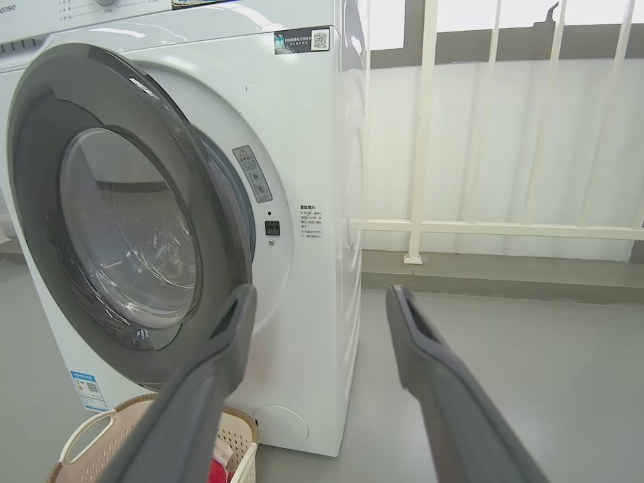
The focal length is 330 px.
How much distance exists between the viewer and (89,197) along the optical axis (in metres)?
0.533

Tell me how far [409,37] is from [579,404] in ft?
3.727

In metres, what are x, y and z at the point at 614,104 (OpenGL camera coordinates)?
(0.962, 0.451, -1.077)

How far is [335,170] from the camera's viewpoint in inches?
16.64

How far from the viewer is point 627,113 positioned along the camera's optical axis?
1082mm

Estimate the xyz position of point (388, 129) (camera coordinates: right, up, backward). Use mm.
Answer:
(239, 413, -1214)

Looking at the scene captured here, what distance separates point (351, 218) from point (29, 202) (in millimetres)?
521

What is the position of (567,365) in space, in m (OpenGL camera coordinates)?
(0.615, -0.312, -0.835)

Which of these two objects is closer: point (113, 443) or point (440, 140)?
point (113, 443)

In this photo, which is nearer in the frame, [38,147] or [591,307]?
[38,147]

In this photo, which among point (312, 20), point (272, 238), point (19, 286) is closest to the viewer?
point (312, 20)

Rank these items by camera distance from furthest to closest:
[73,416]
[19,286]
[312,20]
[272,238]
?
[19,286], [73,416], [272,238], [312,20]

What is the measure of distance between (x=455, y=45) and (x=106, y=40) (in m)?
1.078

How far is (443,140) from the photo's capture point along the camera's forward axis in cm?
121.3

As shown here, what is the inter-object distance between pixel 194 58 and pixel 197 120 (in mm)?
77

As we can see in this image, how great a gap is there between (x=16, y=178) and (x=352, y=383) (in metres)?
0.761

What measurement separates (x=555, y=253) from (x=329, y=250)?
1.266 metres

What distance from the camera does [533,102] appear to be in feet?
3.680

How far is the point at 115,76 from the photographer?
344 millimetres

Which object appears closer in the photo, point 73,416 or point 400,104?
point 73,416

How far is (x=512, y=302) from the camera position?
3.766ft

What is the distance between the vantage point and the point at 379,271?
125.3 cm

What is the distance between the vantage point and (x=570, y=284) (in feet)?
3.835
